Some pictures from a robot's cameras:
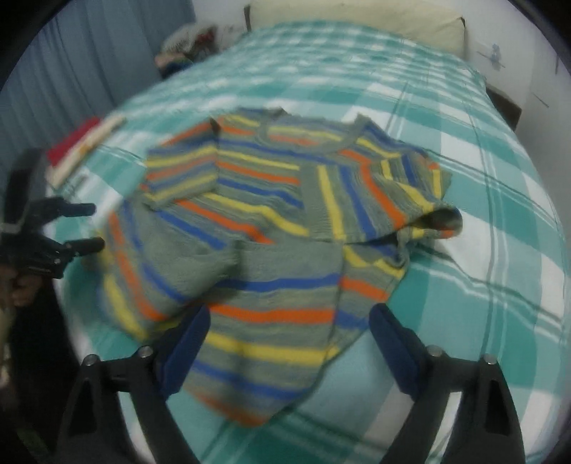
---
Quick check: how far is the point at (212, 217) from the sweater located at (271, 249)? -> ~7.5cm.
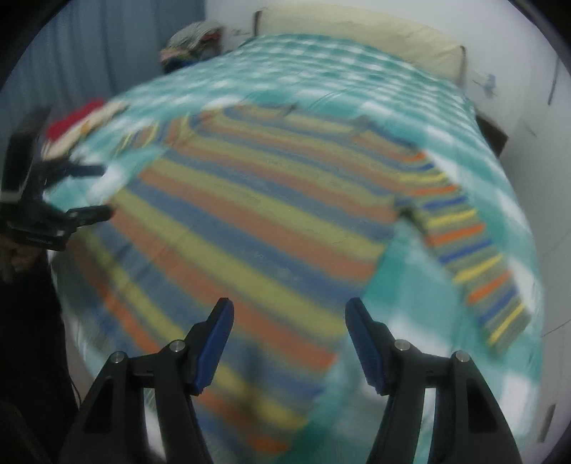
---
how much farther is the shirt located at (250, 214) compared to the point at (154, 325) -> ~7.3cm.
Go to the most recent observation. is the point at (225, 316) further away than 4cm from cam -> Yes.
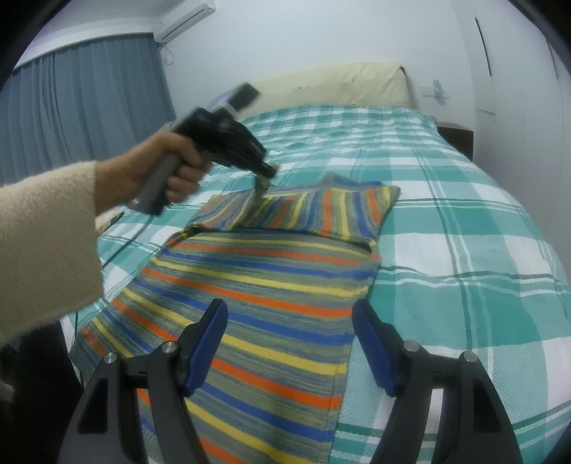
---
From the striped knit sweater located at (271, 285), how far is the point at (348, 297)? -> ~8.6cm.
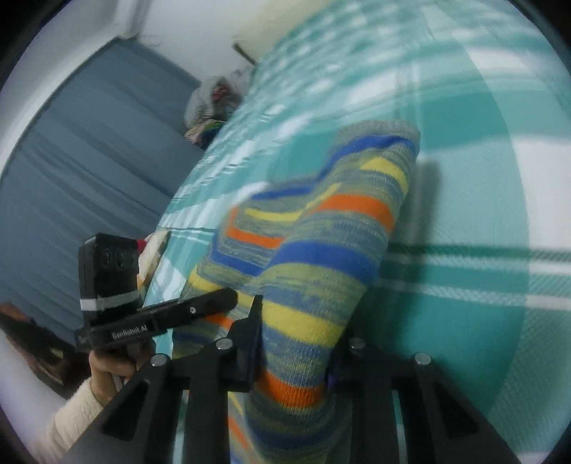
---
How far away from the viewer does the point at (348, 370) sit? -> ~6.8cm.
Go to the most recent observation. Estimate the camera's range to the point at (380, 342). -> ~8.7cm.
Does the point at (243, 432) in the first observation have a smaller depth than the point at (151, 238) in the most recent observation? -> Yes.
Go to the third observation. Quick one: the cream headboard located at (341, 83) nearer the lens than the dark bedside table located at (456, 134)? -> No.
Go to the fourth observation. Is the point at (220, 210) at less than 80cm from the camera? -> Yes.
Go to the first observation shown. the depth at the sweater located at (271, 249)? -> ~18.2cm.
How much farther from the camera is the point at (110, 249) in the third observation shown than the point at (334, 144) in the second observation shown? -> 12.5cm.
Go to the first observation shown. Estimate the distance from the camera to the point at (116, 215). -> ~23.6cm.
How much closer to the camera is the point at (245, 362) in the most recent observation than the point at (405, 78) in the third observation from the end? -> 79.6cm.
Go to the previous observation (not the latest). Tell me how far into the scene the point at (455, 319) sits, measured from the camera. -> ~14.4cm.
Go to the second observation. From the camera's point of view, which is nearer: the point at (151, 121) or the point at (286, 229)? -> The point at (286, 229).
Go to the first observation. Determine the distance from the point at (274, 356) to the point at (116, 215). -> ~28.2cm.
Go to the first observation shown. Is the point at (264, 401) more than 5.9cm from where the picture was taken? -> Yes.
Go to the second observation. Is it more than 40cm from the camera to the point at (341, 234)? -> No.
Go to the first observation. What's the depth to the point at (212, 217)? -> ~20.9cm.
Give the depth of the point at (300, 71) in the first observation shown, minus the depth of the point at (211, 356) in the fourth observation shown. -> 41.7cm.
